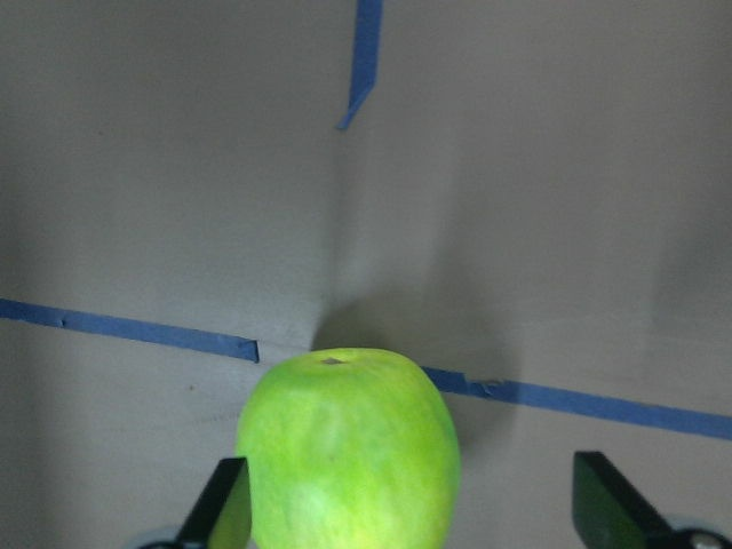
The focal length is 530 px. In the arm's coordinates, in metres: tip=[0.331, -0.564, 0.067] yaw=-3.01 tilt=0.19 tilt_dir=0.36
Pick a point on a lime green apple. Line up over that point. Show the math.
Lime green apple: pixel (347, 439)
Going straight down, the gripper lands at: (412, 442)
Gap right in the picture: about -0.021 m
Gap up in the picture: about 0.003 m
Picture right, in the arm's axes = (cos(yaw), sin(yaw)) = (cos(-3.01), sin(-3.01)) = (-0.991, -0.131)
Picture up, in the arm's axes = (-sin(yaw), cos(yaw)) = (0.131, -0.991)
Move = gap right * picture right + gap up * picture up = -0.021 * (-0.991, -0.131) + 0.003 * (0.131, -0.991) = (0.021, 0.000) m
New position = tip + move = (0.331, -0.564) + (0.021, 0.000) = (0.352, -0.564) m
Distance to move = sqrt(0.021^2 + 0.000^2) = 0.021 m
Lined up to begin with (within 0.02 m)? 0.021 >= 0.02, so no
